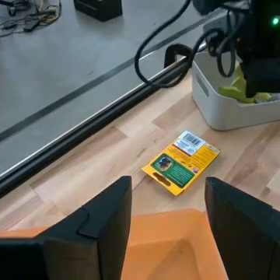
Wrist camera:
Tell me how wide the small yellow-and-green printed cardboard box at (180,160) is. Answer: about 2.7 inches
